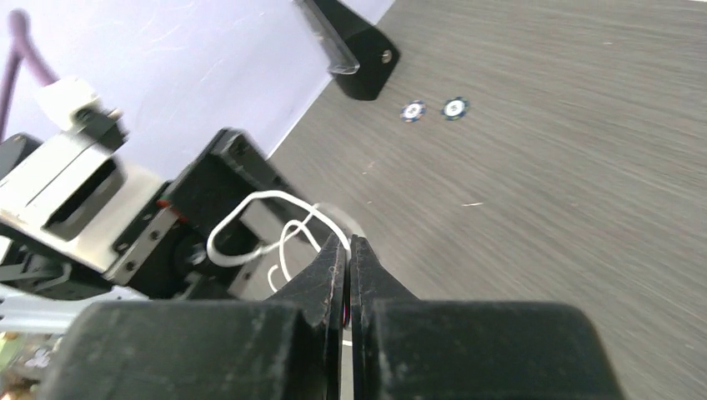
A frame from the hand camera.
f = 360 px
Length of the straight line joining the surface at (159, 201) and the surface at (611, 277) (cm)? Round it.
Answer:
39 centimetres
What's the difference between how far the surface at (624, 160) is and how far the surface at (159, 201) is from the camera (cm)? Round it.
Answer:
18 centimetres
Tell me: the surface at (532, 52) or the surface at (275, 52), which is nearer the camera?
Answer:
The surface at (532, 52)
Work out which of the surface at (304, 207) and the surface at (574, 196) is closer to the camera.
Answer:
The surface at (304, 207)
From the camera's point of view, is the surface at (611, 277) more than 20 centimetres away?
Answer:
Yes
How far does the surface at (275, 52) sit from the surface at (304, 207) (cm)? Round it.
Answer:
60 centimetres
